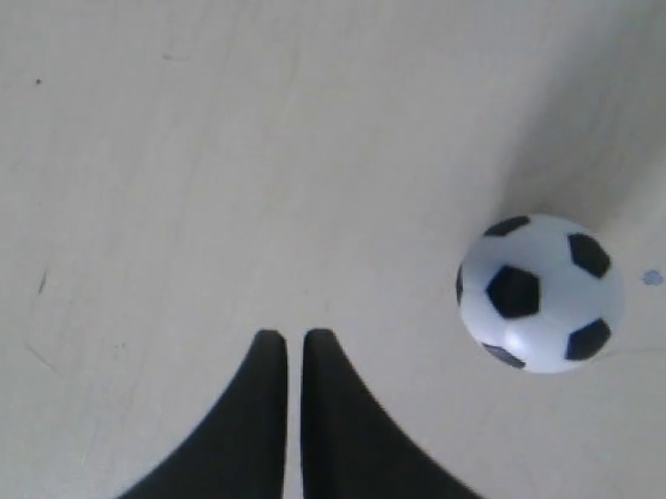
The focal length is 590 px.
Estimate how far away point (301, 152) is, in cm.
15.5
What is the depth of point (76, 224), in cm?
16.9
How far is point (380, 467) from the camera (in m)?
0.071
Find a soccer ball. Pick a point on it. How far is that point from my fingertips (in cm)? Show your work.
Where the fingertips would meet: pixel (296, 372), depth ≈ 12.0 cm
Soccer ball: pixel (539, 291), depth ≈ 12.2 cm
Ahead = object depth − fingertip depth = 12.2 − 12.0 = 0.2 cm
Right of the fingertips ≈ 5.0 cm
Down from the fingertips ≈ -1.6 cm
Straight-line distance = √(ahead² + right² + down²) = √(0.2² + 5.0² + (-1.6)²) = 5.3 cm
